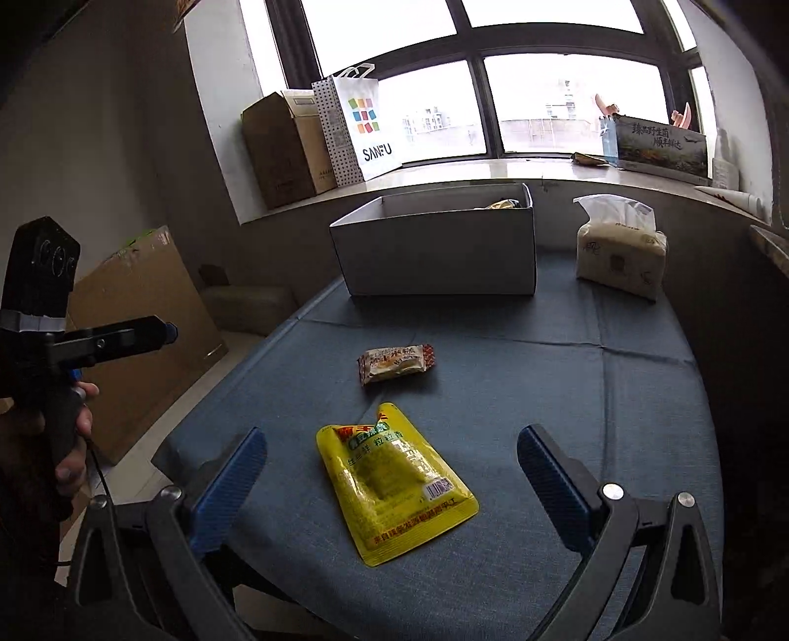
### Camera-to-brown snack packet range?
roughly 29.8 cm

